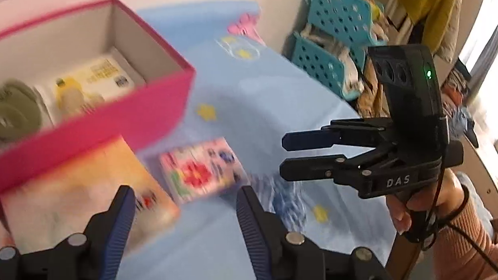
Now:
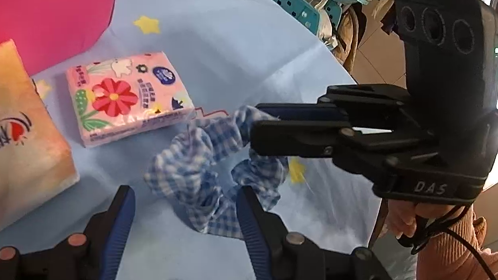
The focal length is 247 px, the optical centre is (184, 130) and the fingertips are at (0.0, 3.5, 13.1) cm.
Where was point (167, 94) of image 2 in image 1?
[230, 170]
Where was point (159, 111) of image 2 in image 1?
[226, 183]
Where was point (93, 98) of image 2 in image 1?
[183, 176]
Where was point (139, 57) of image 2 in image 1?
[208, 144]
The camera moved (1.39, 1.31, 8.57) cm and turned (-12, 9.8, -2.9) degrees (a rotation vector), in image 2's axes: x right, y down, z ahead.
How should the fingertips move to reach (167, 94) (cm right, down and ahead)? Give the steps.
In image 1: (230, 170)
Lens distortion: small
With the camera's turn undone = (230, 170) rotated by (12, -9.8, 2.9) degrees = (186, 119)
Parallax in y = 119 - 94 = 25 px
Pixels from centre = 119 - 130 = -11 px
Depth = (focal length × move down - pixels from centre × move ahead) / parallax = (247 × 1.31 - (-11) × 8.57) / 25 = (323.57 - (-94.27)) / 25 = 417.84 / 25 = 16.7 cm
Right of the camera = (x - centre x) × depth / focal length = (167 - 184) × 16.7 / 247 = -1.1 cm
Down from the camera = (y - centre y) × depth / focal length = (94 - 130) × 16.7 / 247 = -2.4 cm
From the fingertips = (right, down, depth) - fingertips = (-1.1, -2.4, 16.7) - (0.0, 3.5, 13.1) = (-1.1, -5.9, 3.6) cm
If I closed now, would that point be between the fingertips? no
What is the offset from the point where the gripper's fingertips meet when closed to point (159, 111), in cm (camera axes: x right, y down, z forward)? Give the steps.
In image 1: (226, 183)
Lens distortion: too large to triangulate
Depth by eye ≈ 15.1 cm
Right of the camera = (x - centre x) × depth / focal length = (159 - 184) × 15.1 / 247 = -1.5 cm
Down from the camera = (y - centre y) × depth / focal length = (111 - 130) × 15.1 / 247 = -1.2 cm
From the fingertips = (right, down, depth) - fingertips = (-1.5, -1.2, 15.1) - (0.0, 3.5, 13.1) = (-1.5, -4.7, 2.0) cm
If I closed now, would that point be between the fingertips? no
